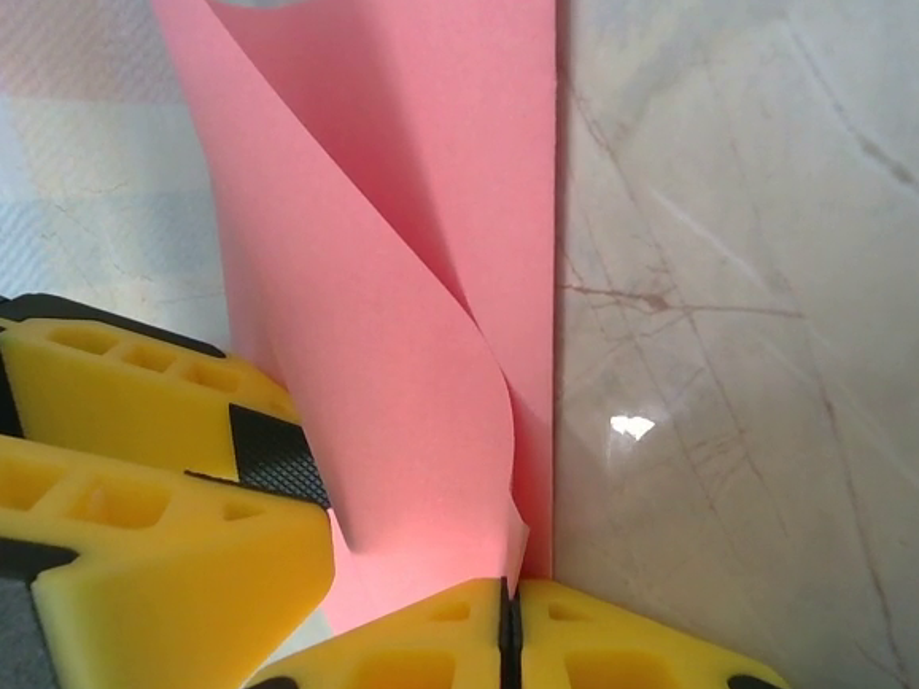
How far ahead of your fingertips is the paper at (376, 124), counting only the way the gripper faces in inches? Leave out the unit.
0.9
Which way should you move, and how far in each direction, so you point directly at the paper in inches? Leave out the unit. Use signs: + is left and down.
[0.7, -2.6]
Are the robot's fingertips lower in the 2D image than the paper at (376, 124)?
yes
